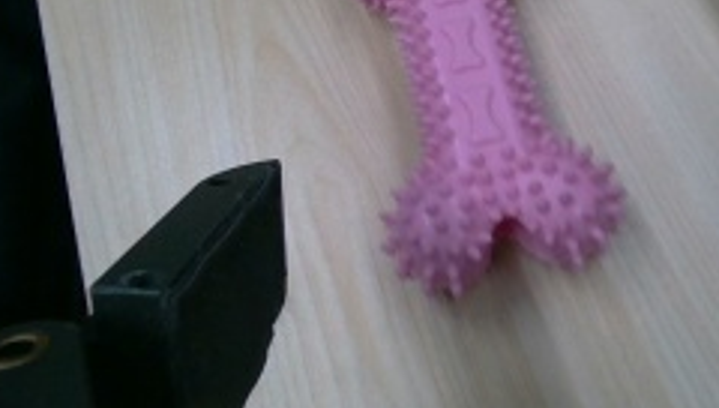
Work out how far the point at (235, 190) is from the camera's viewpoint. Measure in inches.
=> 3.5 inches.
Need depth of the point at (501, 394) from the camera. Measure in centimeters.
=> 16.3 centimeters.
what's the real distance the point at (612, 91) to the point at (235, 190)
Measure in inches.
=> 5.2 inches.
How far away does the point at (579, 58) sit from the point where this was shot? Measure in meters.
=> 0.185 meters.
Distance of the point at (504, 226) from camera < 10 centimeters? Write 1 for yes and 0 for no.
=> 0
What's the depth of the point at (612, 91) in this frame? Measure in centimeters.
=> 18.0 centimeters.
